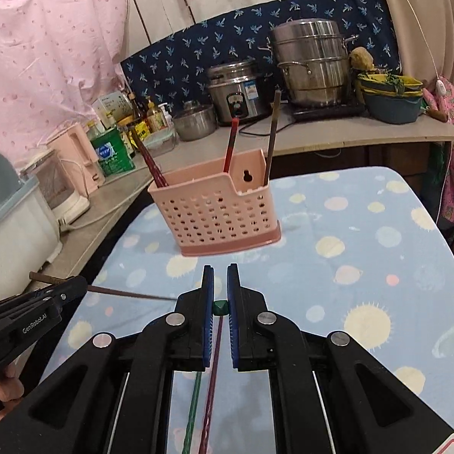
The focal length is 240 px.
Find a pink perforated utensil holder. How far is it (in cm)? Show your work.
Location: (214, 212)
Edge pixels: (165, 219), (271, 194)
Size in the image = √((271 − 165)² + (219 − 194)²) = 109 px
Physical size ≈ 17.9 cm
Distance from the camera = focal length × physical size ÷ size in the image = 240 × 17.9 ÷ 109 = 39.4 cm
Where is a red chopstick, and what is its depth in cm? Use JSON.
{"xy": [227, 164], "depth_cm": 32.1}
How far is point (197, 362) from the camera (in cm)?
6.3
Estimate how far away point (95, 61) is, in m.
0.863
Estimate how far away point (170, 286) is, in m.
0.381
